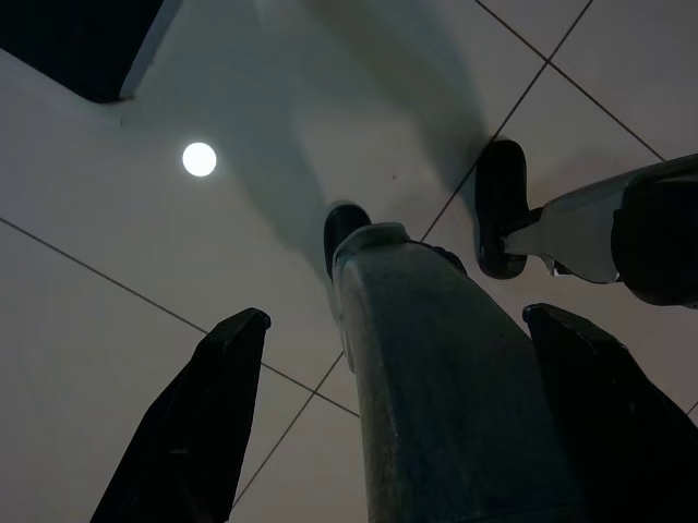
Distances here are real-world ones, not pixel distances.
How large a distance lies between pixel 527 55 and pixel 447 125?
0.136 metres

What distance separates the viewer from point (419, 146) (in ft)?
1.937

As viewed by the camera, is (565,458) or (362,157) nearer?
(565,458)

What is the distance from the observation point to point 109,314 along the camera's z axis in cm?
59.4

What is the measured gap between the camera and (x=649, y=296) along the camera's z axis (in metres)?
0.307

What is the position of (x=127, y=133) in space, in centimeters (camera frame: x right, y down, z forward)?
(-28.1, -15.8, 55.1)

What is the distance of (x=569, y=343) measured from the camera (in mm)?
92

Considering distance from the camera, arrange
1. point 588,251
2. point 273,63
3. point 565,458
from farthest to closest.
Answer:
point 273,63 → point 588,251 → point 565,458

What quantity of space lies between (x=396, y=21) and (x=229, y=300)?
1.373 feet

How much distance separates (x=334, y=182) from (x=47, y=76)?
0.365 m

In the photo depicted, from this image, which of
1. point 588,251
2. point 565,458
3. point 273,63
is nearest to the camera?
point 565,458

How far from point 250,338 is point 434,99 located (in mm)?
540

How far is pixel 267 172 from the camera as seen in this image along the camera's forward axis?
57.5 cm

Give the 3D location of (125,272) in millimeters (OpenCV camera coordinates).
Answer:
(-301, 17, 588)

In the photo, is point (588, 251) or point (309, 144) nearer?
point (588, 251)

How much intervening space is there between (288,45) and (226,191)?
19.8 cm

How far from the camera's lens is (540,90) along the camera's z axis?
0.596 m

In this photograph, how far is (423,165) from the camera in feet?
1.960

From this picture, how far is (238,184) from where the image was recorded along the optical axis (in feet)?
1.889

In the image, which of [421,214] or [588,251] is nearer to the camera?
[588,251]

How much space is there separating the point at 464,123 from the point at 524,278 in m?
0.239

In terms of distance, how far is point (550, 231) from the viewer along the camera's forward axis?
0.452 metres

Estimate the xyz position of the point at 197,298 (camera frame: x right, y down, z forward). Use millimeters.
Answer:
(-209, 52, 600)
